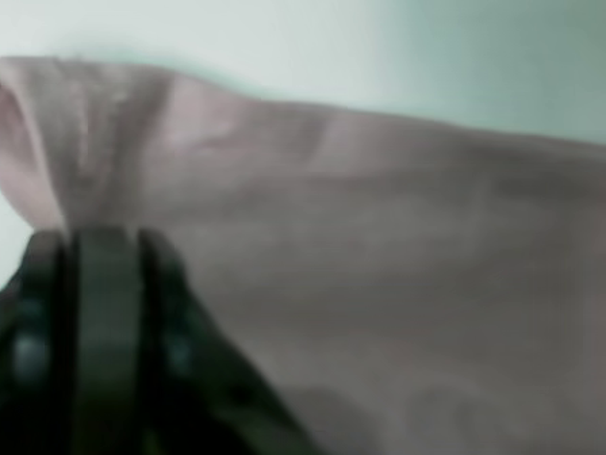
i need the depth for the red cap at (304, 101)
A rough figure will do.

not in the image

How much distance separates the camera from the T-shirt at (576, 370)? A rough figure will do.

around 18 centimeters

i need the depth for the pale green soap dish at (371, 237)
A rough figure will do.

no pale green soap dish visible

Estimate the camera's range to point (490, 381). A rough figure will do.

around 17 centimeters

